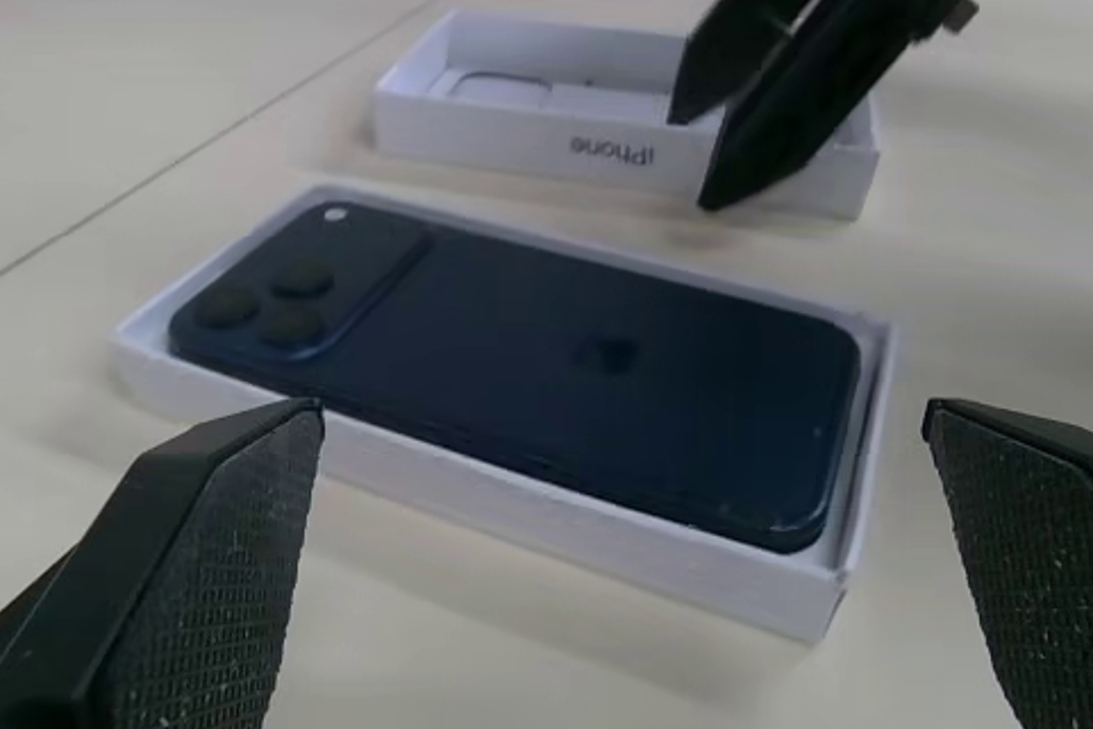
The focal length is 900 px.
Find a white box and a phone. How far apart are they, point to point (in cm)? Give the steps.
White box: pixel (778, 593), depth ~ 17.2 cm
Phone: pixel (666, 400), depth ~ 20.2 cm
Offset in the image plane ~ 3.9 cm
Depth offset = 20.2 - 17.2 = 3.0 cm
Distance = sqrt(offset in the image plane**2 + depth offset**2) = sqrt(3.9**2 + 3.0**2) = 4.9 cm
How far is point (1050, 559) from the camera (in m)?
0.08
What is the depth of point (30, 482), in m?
0.20
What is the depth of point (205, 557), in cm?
7.1
